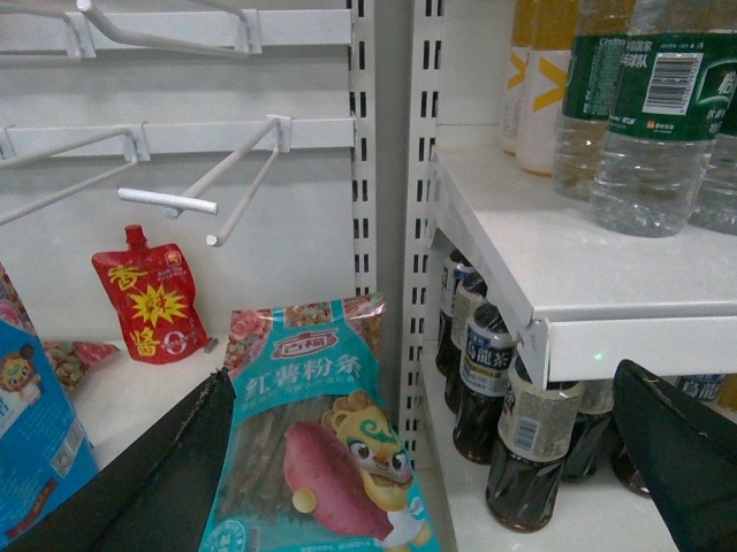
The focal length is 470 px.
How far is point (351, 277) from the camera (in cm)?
60.8
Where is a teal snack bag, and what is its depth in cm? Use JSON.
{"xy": [318, 476], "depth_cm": 36.8}
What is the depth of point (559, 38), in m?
0.364
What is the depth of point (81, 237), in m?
0.542
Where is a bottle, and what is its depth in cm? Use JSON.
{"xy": [679, 60], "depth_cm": 25.0}
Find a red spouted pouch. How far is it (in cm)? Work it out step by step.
Pixel: (146, 281)
Endpoints: (125, 229), (179, 359)
Size in the image = √((179 − 125)² + (359 − 229)²) = 141 px
True size ≈ 17.2 cm
Depth = focal length × true size ÷ size in the image = 470 × 17.2 ÷ 141 = 57.3 cm
